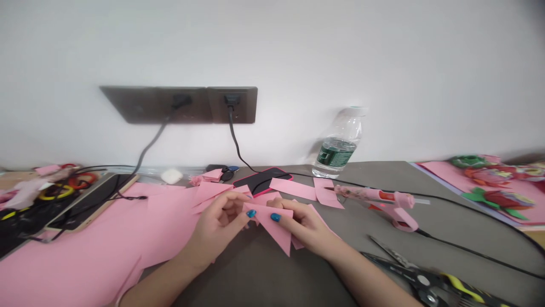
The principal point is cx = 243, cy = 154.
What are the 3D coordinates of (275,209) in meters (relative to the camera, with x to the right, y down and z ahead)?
(0.047, 0.108, 0.195)

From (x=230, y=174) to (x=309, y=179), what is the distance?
0.665ft

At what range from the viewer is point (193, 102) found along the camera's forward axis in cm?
23.4

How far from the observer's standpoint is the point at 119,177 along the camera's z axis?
0.399 meters

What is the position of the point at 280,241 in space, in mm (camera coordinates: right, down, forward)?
(51, 160, 183)

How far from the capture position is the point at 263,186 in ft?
1.167

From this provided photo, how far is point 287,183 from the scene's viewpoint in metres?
0.321

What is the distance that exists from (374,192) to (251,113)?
282 mm

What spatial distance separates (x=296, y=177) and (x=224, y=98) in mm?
288

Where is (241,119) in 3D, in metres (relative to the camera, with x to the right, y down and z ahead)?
(-0.005, -0.091, 0.265)

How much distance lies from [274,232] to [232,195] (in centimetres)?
8.8

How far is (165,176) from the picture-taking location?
33.5 centimetres

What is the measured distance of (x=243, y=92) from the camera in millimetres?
221

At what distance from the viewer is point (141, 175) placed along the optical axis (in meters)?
0.355

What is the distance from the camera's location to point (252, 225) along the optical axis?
0.229 meters

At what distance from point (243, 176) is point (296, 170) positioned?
156 millimetres

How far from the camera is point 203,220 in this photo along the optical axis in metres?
0.189
